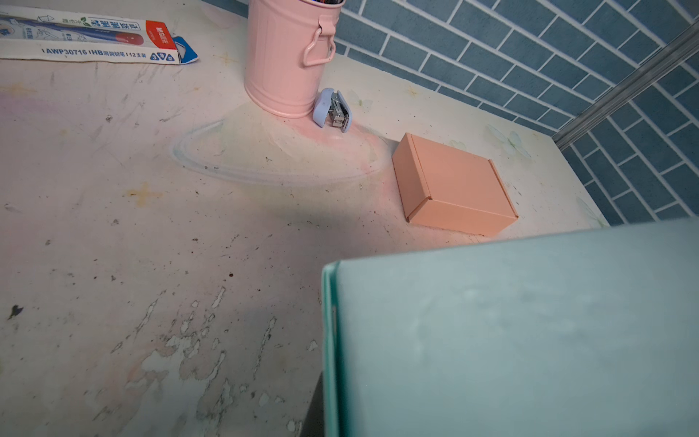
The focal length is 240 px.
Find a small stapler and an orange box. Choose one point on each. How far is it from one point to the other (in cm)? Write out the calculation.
Small stapler: pixel (331, 105), depth: about 33.1 cm
Orange box: pixel (455, 196), depth: about 29.4 cm
Offset across the image: about 19.3 cm
Depth offset = 33.1 - 29.4 = 3.7 cm
Distance = sqrt(offset across the image^2 + depth offset^2) = sqrt(19.3^2 + 3.7^2) = 19.7 cm
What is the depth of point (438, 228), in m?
0.323
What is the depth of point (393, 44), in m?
0.465
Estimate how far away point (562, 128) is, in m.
0.680
